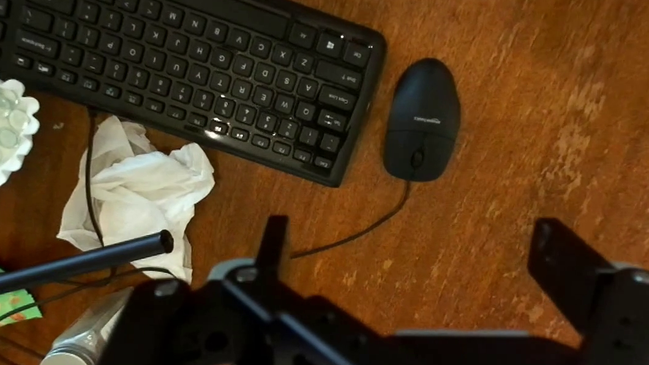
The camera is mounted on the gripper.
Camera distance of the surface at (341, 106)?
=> 0.379 meters
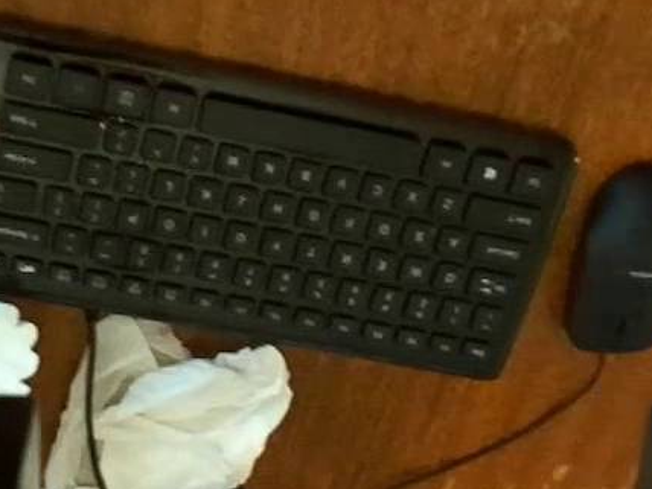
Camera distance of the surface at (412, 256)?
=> 0.594 meters
